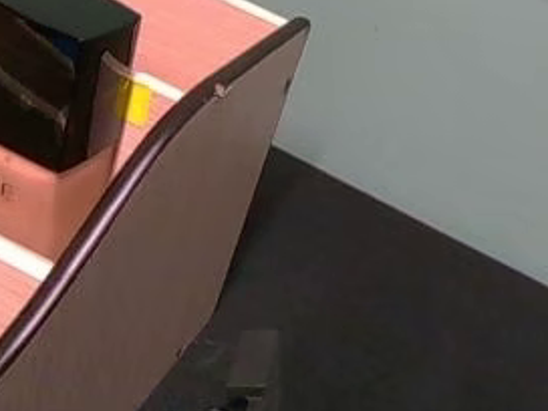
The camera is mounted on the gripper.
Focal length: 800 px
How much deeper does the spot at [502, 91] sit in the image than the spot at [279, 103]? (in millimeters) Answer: 125
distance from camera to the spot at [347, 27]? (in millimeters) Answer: 423
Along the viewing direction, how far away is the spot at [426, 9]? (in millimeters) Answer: 399
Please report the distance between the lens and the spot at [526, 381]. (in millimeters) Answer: 354
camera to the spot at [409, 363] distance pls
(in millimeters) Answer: 346
